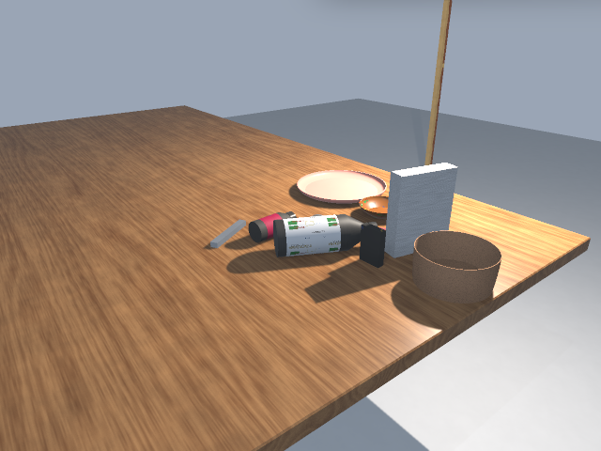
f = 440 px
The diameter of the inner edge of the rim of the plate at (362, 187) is 22 cm.
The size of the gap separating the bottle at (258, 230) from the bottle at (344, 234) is 2 cm.
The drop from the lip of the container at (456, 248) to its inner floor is 5 cm.
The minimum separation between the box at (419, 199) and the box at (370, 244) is 3 cm.
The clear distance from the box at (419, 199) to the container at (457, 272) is 4 cm.
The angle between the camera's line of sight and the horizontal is 25°.
